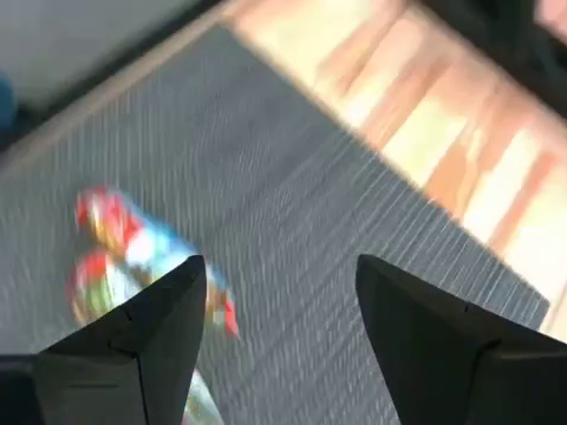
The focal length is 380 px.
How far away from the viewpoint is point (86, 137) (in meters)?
0.258

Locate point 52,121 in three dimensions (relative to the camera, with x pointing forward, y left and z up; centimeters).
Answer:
(25.5, 16.1, 6.4)

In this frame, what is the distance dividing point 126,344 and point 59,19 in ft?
1.050

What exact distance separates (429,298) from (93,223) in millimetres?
204

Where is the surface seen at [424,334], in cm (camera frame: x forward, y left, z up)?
(7.7, -2.7, -2.4)

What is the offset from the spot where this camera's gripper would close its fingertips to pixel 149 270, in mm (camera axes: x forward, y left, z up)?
(116, 83, -18)

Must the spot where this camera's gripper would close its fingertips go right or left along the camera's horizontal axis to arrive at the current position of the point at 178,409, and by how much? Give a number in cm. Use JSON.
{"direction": "left", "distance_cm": 2.4}

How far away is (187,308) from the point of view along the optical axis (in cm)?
8.1

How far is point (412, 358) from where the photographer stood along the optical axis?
81 millimetres

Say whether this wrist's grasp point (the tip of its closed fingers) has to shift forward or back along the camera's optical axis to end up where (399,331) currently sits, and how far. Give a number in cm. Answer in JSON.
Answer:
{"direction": "back", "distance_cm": 2.4}

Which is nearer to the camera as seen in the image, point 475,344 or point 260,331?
point 475,344

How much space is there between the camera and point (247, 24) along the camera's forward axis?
33.2 cm

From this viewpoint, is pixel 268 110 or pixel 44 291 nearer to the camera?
pixel 44 291

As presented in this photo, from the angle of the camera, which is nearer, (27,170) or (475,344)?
(475,344)

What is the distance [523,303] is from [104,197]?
318 millimetres

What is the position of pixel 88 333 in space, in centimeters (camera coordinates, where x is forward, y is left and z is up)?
(6.1, 3.2, -2.0)

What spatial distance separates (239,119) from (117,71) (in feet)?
0.326

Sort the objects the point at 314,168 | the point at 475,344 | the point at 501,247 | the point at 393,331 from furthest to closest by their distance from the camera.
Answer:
the point at 501,247 > the point at 314,168 > the point at 393,331 > the point at 475,344

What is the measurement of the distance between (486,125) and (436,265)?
0.154 meters

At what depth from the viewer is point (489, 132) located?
366 mm

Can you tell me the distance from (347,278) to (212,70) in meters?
0.194

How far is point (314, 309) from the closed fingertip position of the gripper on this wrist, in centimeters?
16.3

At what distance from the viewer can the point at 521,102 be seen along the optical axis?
0.392 m

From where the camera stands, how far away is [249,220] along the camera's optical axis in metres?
0.273

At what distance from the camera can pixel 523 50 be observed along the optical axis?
0.376 metres

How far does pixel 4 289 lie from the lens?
0.214 m

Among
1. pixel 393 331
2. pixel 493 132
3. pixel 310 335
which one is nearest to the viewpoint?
pixel 393 331
